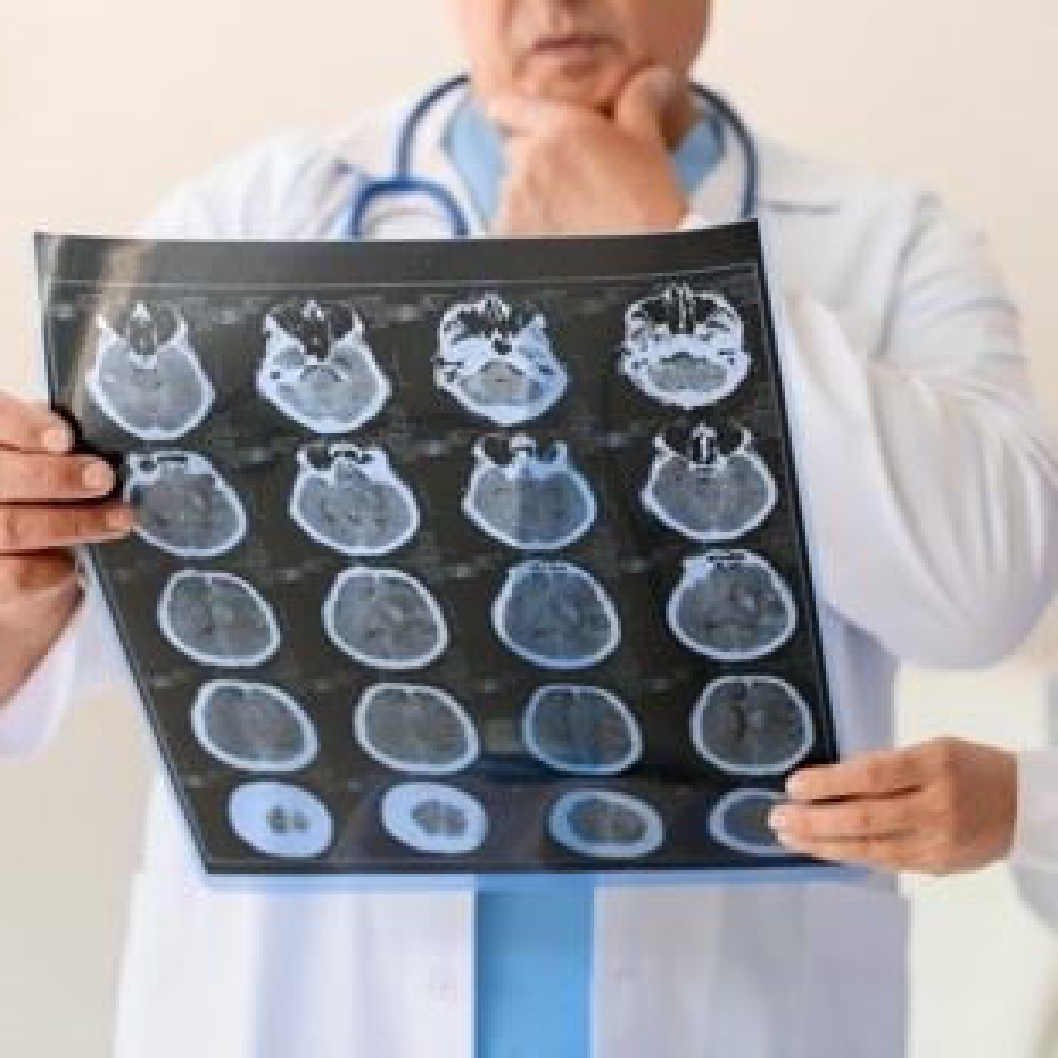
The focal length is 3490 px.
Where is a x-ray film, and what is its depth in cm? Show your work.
Location: (455, 547)
Opposite edges: (46, 349), (831, 732)
Apparent size = √((831 − 46)² + (732 − 349)²) = 873 px
True size ≈ 44.6 cm
Depth = focal length × true size / apparent size = 3490 × 44.6 / 873 = 178.3 cm
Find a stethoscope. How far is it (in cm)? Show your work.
Location: (452, 199)
Opposite edges: (356, 192), (752, 141)
Apparent size = √((752 − 356)² + (192 − 141)²) = 399 px
True size ≈ 23.4 cm
Depth = focal length × true size / apparent size = 3490 × 23.4 / 399 = 204.7 cm
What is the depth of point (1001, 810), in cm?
183.6
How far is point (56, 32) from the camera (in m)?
2.646
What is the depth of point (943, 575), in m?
1.871
